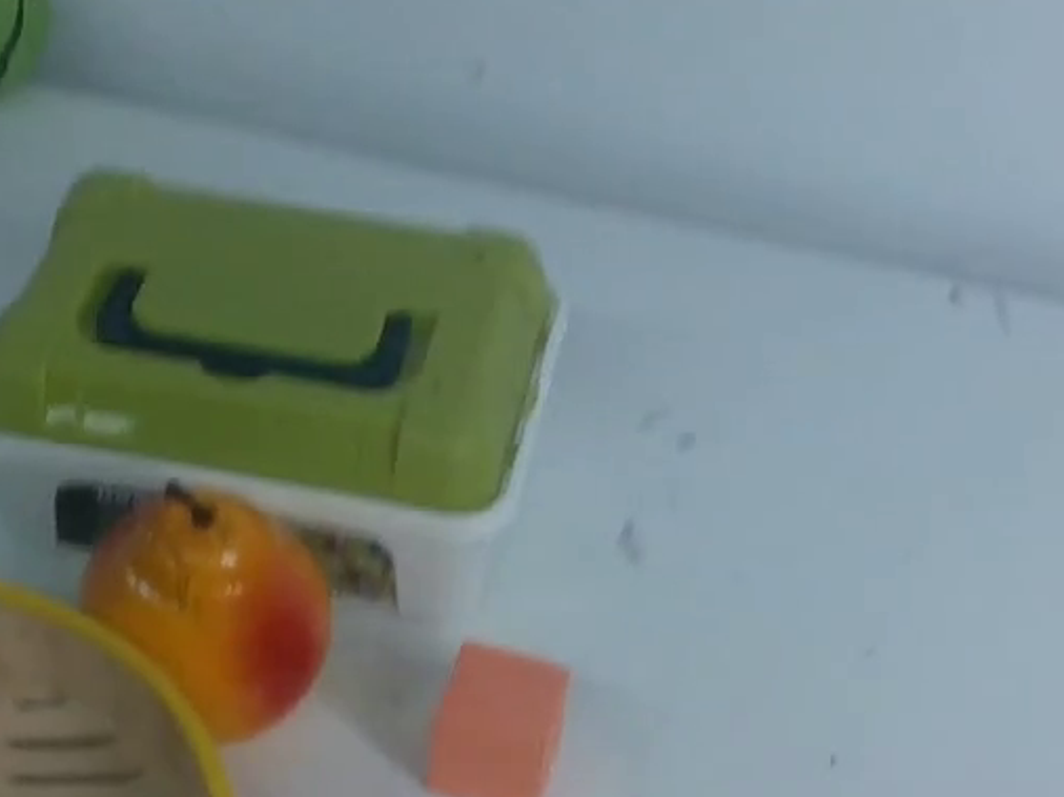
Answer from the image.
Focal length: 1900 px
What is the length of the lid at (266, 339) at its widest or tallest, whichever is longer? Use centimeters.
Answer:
close to 17.8 centimeters
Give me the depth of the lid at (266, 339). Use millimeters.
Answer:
Depth: 640 millimeters.
